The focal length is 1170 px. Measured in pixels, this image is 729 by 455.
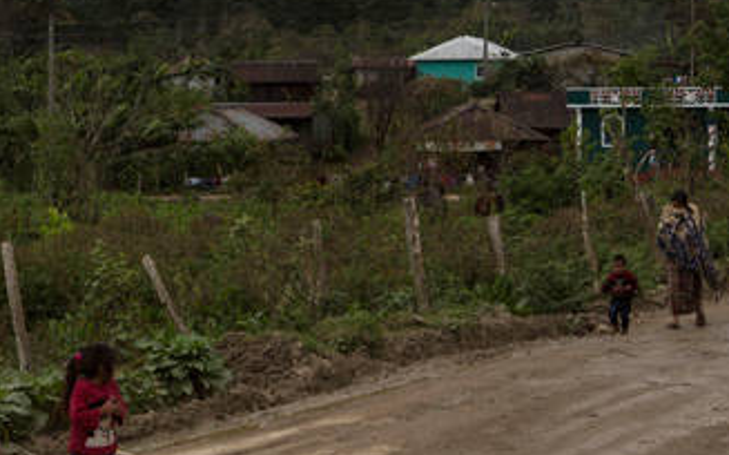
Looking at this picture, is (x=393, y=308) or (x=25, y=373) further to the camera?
(x=393, y=308)

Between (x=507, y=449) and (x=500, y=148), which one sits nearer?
(x=507, y=449)

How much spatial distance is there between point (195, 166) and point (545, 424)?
29.1m

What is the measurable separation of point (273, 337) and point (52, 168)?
11085 mm

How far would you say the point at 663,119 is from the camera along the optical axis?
2779 cm

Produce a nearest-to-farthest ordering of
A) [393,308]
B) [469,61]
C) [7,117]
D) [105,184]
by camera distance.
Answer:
[393,308], [105,184], [7,117], [469,61]

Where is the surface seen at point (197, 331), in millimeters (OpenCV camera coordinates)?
(-1656, 1019, 11749)

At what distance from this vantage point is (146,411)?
30.7ft

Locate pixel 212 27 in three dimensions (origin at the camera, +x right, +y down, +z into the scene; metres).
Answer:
(-10.02, -13.19, 76.83)

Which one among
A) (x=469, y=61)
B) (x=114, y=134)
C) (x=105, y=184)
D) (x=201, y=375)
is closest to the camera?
(x=201, y=375)

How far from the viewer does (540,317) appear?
13.5 m

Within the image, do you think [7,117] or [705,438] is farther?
[7,117]

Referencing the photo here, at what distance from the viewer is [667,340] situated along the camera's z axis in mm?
12353

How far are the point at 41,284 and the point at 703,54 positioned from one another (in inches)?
736

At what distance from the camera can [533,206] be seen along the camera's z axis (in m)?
21.0

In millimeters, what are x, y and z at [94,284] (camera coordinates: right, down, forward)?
(-2846, 592, 12474)

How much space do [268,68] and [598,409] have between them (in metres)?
52.5

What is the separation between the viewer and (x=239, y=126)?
141 ft

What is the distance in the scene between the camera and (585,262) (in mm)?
15222

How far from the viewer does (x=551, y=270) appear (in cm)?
1409

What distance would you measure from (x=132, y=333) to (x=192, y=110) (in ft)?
60.6

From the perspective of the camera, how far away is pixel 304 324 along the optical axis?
12.1 metres

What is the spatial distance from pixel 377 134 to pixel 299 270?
1950 centimetres
